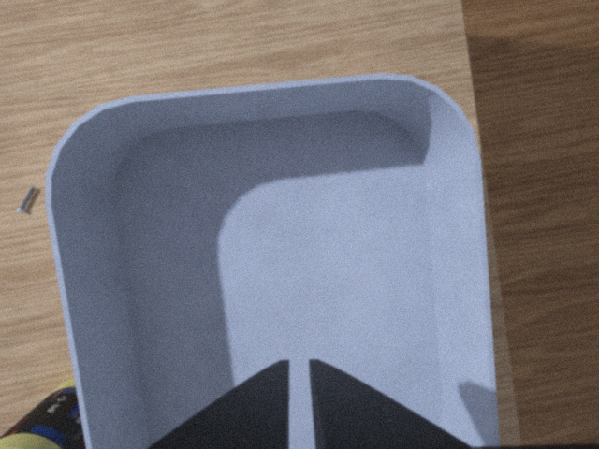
Query: Gripper pointing at the bin at (273, 253) with under 2 cm of offset from its axis?
(A) No
(B) Yes
Result: A
Query: Of point (173, 36) and point (363, 372), which do my fingertips lie closer to?
(A) point (173, 36)
(B) point (363, 372)
Result: B
Query: Sideways adjustment for the bolt at (26, 200)?
(A) 20 cm right
(B) 20 cm left
Result: B
Query: How far is point (419, 402) from the end effector fingertips?
(A) 53 cm
(B) 20 cm
(C) 32 cm
(D) 12 cm
Result: B
